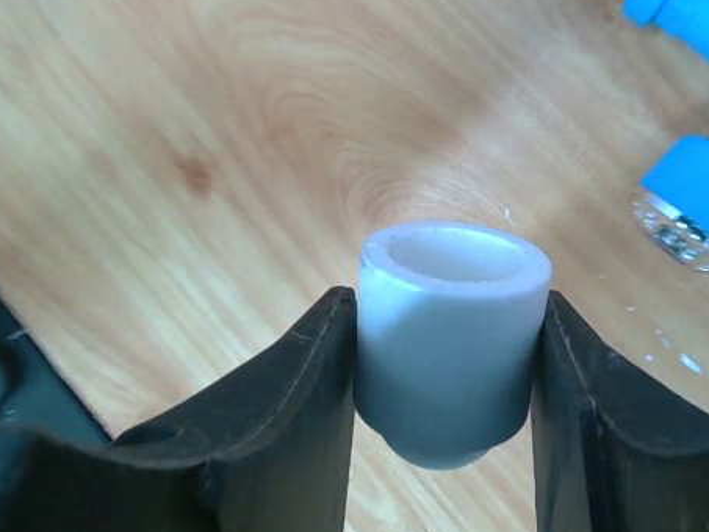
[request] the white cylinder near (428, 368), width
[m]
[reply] The width of the white cylinder near (428, 368) is 0.030 meters.
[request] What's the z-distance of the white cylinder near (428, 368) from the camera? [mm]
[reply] The white cylinder near (428, 368) sits 108 millimeters from the camera.
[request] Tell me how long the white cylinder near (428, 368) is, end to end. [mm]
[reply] Based on the photo, the length of the white cylinder near (428, 368) is estimated at 45 millimeters.
